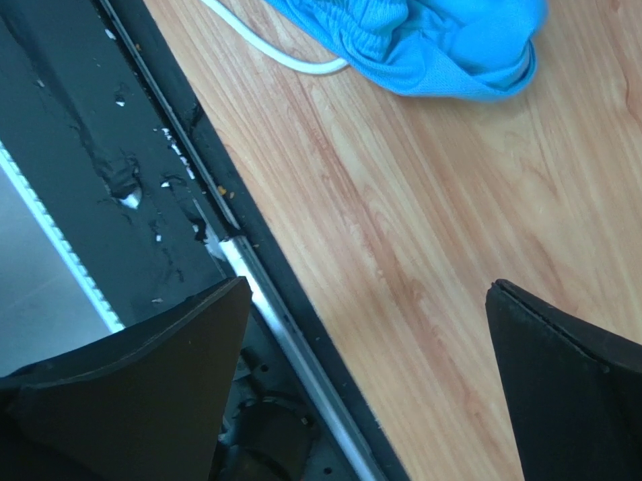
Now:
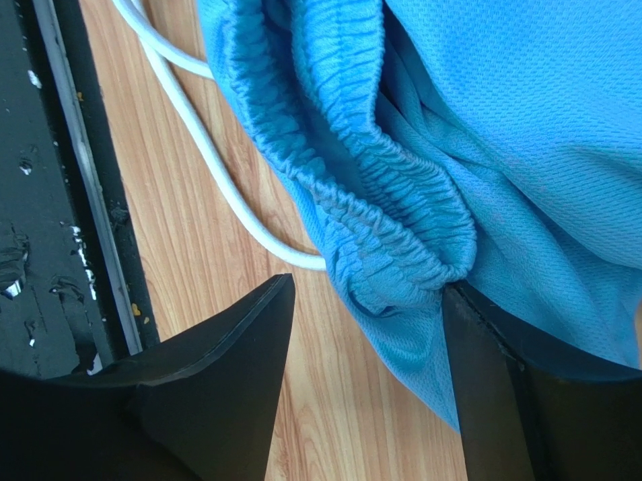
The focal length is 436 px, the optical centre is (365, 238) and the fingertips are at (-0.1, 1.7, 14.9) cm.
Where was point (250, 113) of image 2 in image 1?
out of view
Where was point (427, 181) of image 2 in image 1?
out of view
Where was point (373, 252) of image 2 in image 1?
[355, 4]
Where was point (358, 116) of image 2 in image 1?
out of view
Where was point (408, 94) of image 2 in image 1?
out of view
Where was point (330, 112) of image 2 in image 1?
out of view
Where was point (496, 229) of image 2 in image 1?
out of view
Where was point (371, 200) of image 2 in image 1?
out of view
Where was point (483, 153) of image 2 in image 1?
out of view
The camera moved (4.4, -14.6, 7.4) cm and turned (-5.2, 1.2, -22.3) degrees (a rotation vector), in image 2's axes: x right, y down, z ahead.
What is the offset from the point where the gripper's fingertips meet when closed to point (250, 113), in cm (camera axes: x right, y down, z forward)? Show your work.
In image 1: out of view, so can't triangulate
Depth by eye ≈ 13.0 cm
Right of the camera = (x - centre x) × depth / focal length = (250 - 365) × 13.0 / 436 = -3.4 cm
Down from the camera = (y - centre y) × depth / focal length = (113 - 238) × 13.0 / 436 = -3.7 cm
Offset = (right, down, depth) - fingertips = (-3.4, -3.7, 13.0) - (-0.1, 1.7, 14.9) = (-3.3, -5.4, -1.9) cm
Between the fingers? no
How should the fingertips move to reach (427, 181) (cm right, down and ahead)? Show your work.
In image 1: out of view, so can't triangulate
Depth by eye ≈ 13.8 cm
Right of the camera = (x - centre x) × depth / focal length = (427 - 365) × 13.8 / 436 = 2.0 cm
Down from the camera = (y - centre y) × depth / focal length = (181 - 238) × 13.8 / 436 = -1.8 cm
Offset = (right, down, depth) - fingertips = (2.0, -1.8, 13.8) - (-0.1, 1.7, 14.9) = (2.1, -3.5, -1.1) cm
Between the fingers? no
